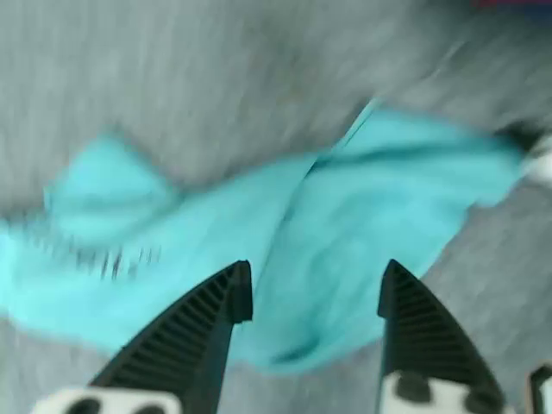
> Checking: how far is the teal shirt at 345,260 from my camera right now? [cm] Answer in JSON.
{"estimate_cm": 26.0}
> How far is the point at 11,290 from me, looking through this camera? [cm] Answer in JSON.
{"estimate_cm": 27.0}
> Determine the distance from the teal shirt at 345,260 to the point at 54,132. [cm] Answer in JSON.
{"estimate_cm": 21.5}
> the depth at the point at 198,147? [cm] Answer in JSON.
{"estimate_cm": 26.2}
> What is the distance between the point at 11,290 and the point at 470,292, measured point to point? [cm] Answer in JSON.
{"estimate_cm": 31.2}
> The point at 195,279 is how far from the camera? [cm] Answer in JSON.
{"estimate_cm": 26.4}
